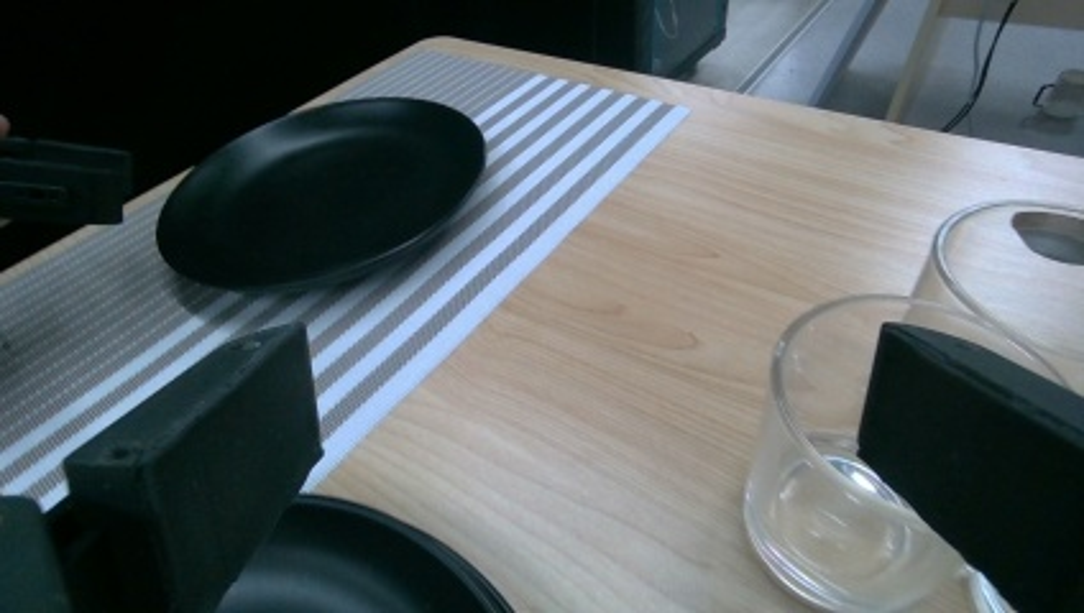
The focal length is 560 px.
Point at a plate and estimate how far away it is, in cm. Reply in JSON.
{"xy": [320, 197], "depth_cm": 38.0}
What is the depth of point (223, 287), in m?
0.295
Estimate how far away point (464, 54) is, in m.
0.543
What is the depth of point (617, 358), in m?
0.268
